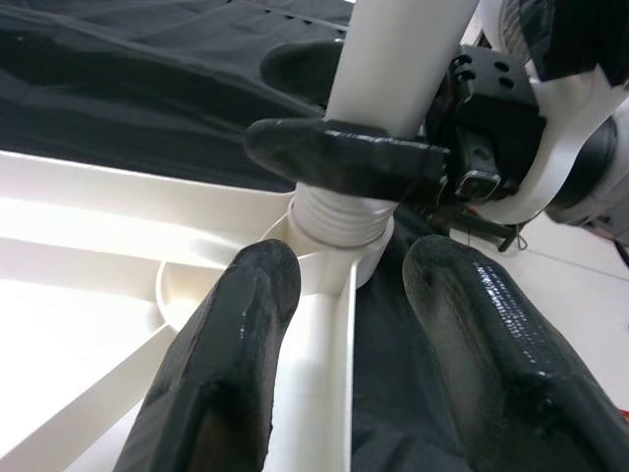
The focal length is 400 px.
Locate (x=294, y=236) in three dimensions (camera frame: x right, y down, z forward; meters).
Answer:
(-0.013, 0.001, 0.190)

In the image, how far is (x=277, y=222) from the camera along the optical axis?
196mm

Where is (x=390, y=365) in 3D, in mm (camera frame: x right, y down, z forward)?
(33, 64, 194)

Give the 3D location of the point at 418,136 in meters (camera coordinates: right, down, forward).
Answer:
(0.035, -0.036, 0.147)

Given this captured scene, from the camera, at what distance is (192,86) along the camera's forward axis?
32.0 cm

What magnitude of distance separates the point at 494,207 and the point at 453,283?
3.75 inches

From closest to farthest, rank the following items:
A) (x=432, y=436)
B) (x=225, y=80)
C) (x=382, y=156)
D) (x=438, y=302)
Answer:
(x=438, y=302) < (x=382, y=156) < (x=432, y=436) < (x=225, y=80)

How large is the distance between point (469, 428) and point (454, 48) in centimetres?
11.0

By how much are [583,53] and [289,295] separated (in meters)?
0.102

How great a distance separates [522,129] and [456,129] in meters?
0.021

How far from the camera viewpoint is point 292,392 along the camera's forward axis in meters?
0.168

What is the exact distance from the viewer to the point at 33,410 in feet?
0.469

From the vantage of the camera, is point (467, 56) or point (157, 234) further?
point (157, 234)

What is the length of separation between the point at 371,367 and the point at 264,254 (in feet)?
0.421

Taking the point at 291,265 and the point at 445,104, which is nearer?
the point at 291,265

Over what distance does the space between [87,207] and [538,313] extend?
0.231 meters

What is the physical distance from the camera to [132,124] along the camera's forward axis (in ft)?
0.994

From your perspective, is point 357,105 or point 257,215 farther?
point 257,215

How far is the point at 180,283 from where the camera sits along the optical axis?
0.187m

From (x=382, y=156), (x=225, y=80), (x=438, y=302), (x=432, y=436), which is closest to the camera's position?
(x=438, y=302)

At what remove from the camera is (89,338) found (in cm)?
17.1

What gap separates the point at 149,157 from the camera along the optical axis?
283 millimetres

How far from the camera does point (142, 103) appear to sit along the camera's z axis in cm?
31.1
